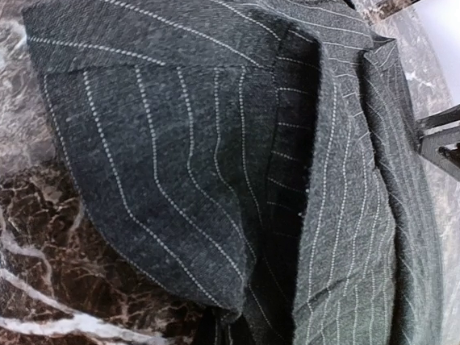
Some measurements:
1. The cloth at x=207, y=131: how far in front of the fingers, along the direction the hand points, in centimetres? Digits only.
3.2
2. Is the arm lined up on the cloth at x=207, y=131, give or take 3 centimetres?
No.
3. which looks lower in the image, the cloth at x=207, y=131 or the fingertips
The fingertips.
